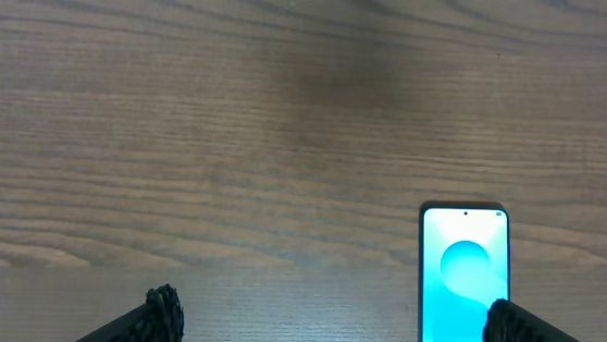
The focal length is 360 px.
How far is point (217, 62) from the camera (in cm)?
29.9
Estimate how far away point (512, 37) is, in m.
0.319
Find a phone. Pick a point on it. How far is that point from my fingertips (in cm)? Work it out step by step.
Where the fingertips would meet: at (329, 322), depth ≈ 9.5 cm
Phone: at (465, 227), depth ≈ 29.1 cm
Forward = object depth - fingertip depth = 29.1 - 9.5 = 19.6 cm
Right of the fingertips ≈ 10.9 cm
Down from the fingertips ≈ -0.9 cm
Straight-line distance = √(forward² + right² + down²) = √(19.6² + 10.9² + (-0.9)²) = 22.4 cm
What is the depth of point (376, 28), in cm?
31.1
